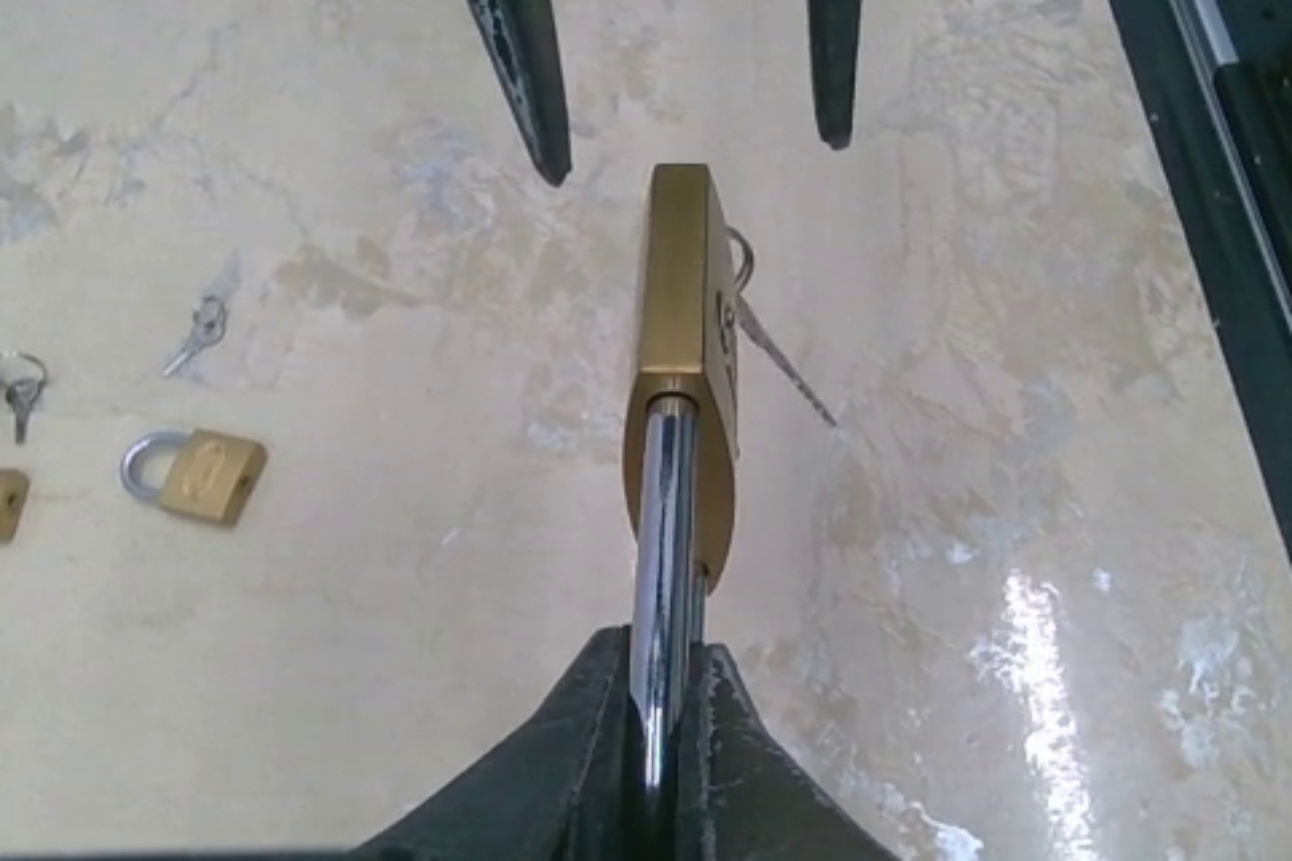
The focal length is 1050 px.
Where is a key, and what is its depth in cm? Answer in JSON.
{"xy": [213, 312], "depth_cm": 47.8}
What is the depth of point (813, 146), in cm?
50.0
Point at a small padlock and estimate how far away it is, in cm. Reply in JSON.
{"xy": [213, 473], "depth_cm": 42.8}
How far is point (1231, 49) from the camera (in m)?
0.505
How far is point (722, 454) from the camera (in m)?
0.151
